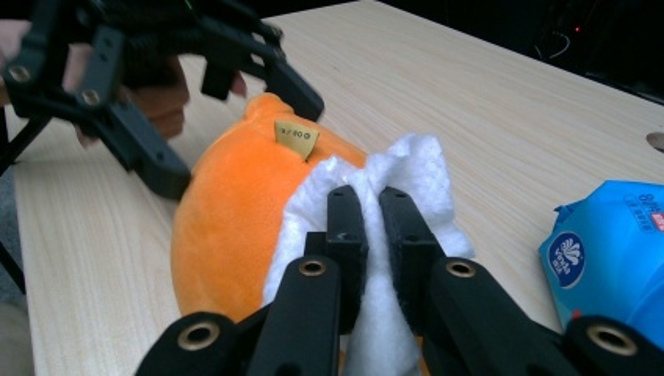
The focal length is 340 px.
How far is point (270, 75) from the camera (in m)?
0.202
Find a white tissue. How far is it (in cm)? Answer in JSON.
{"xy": [415, 165], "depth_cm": 12.4}
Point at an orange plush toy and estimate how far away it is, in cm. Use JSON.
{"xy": [227, 212], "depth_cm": 11.2}
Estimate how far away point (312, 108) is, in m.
0.194
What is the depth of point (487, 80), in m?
0.426
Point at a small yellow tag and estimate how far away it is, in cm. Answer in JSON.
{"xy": [295, 140], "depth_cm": 13.1}
